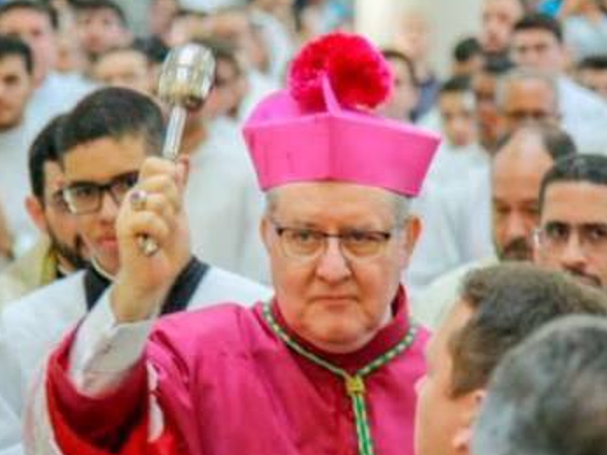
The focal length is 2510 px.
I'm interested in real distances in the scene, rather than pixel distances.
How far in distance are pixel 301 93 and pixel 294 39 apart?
15.3 meters

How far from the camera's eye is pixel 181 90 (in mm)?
3918

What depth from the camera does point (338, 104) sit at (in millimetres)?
4391

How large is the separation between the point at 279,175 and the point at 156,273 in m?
0.57

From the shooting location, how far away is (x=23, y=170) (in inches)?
389

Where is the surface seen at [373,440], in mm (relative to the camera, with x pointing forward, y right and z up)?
(4298, 120, -364)

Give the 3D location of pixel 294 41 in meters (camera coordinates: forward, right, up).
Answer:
(19.54, -0.07, 1.45)

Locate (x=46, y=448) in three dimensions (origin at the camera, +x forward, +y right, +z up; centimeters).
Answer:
(396, -40, -35)

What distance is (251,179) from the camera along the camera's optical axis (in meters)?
8.94

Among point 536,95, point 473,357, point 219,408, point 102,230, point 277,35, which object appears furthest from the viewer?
point 277,35

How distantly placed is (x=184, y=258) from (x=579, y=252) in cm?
214

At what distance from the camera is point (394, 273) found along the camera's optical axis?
14.2ft

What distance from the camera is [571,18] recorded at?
58.9 feet

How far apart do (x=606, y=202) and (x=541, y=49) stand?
7.52 metres

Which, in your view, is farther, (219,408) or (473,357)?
(219,408)

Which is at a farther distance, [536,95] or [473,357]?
[536,95]

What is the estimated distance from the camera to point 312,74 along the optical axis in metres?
4.40

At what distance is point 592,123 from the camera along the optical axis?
1187 cm

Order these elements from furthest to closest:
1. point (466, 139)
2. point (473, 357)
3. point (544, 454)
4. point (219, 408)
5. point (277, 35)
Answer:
point (277, 35), point (466, 139), point (219, 408), point (473, 357), point (544, 454)

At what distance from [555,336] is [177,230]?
1362mm

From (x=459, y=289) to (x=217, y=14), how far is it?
11415 mm

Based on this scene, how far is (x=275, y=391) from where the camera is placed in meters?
4.29

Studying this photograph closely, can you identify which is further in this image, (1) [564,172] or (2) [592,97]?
(2) [592,97]
